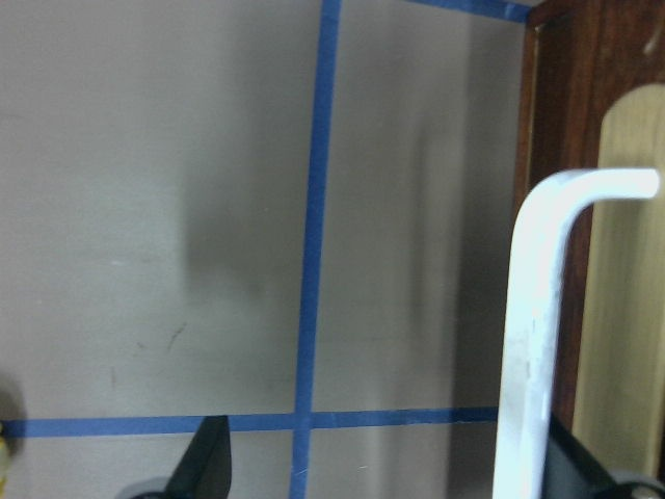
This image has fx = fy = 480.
How far does the camera sit from the surface at (437, 194), in m?
0.276 m
What's the camera depth reading for the surface at (506, 477), in m?
0.139 m
Find the depth of the surface at (229, 402). Report lengths in m.
0.266 m
distance from camera to the surface at (368, 171), in m?
0.264 m
